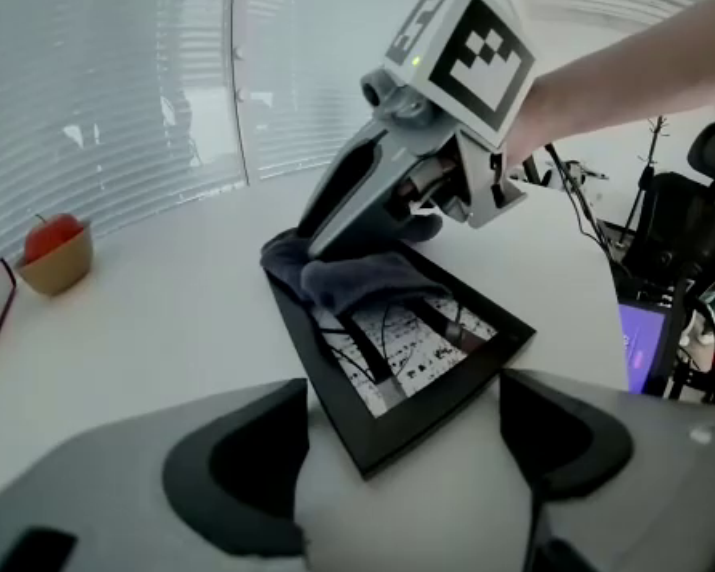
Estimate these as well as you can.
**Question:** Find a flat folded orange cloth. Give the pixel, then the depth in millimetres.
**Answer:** There isn't a flat folded orange cloth in this view.

**Question:** Compute the norm of the vector from pixel (331, 210) to pixel (518, 103). Use a full sentence.
**Answer:** In the real scene, pixel (331, 210) and pixel (518, 103) are separated by 151 millimeters, point to point.

**Question:** Say how far pixel (395, 71) is from pixel (417, 406). Use a full sentence.
**Answer:** From pixel (395, 71) to pixel (417, 406) it is 174 millimeters.

**Question:** How far is the dark cloth from me, looking through this camera? Use a full sentence.
**Answer:** The dark cloth sits 152 millimeters from the camera.

